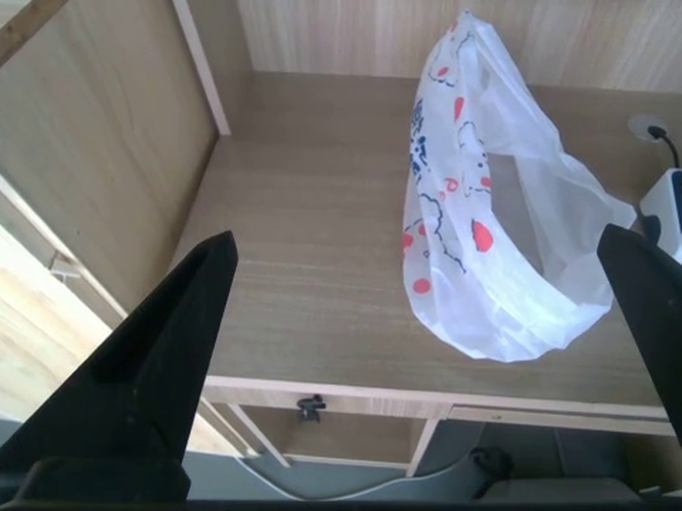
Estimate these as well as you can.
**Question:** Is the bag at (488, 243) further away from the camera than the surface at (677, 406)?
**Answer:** yes

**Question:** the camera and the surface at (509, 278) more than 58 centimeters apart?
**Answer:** no

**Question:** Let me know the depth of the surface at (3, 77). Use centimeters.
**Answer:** approximately 32.1 centimeters

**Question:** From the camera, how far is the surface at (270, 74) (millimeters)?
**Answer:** approximately 697 millimeters

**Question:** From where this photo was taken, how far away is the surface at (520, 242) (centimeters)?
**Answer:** approximately 51.0 centimeters

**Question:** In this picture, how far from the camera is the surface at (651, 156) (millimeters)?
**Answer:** approximately 582 millimeters

